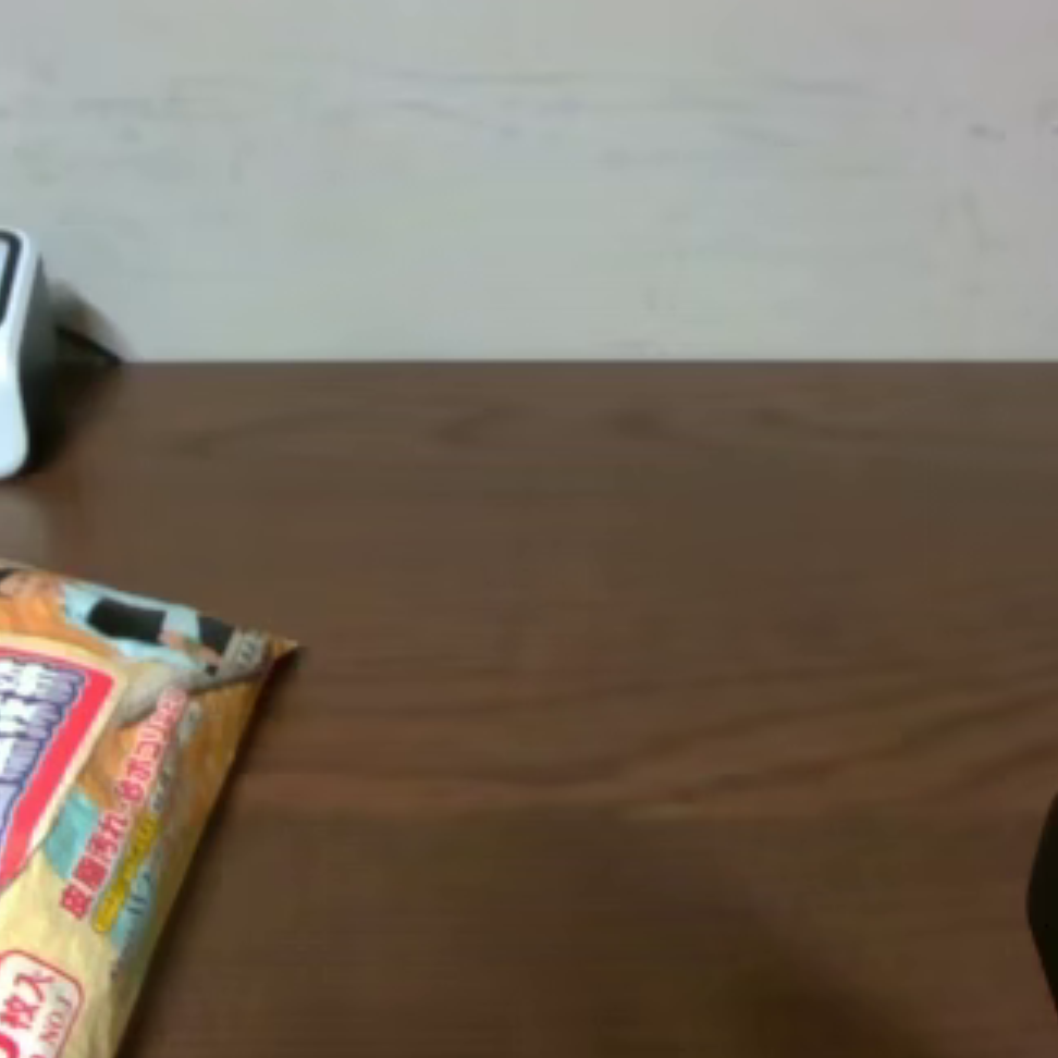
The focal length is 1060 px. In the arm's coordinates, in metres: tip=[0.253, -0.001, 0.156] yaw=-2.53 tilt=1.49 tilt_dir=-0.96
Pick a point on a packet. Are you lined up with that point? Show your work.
Packet: pixel (37, 723)
Where the gripper would land, going straight down: below the image
Offset right in the image ≈ -0.114 m
Offset up in the image ≈ 0.146 m
Image right, in the arm's axes = (cos(yaw), sin(yaw)) = (cos(-2.53), sin(-2.53)) = (-0.819, -0.574)
Image up, in the arm's axes = (-sin(yaw), cos(yaw)) = (0.574, -0.819)
Move = offset right * image right + offset up * image up = -0.114 * (-0.819, -0.574) + 0.146 * (0.574, -0.819) = (0.177, -0.054) m
New position = tip + move = (0.253, -0.001) + (0.177, -0.054) = (0.430, -0.055) m
Distance to move = sqrt(0.177^2 + (-0.054)^2) = 0.185 m
Lined up (within 0.02 m)? 0.185 >= 0.02, so no
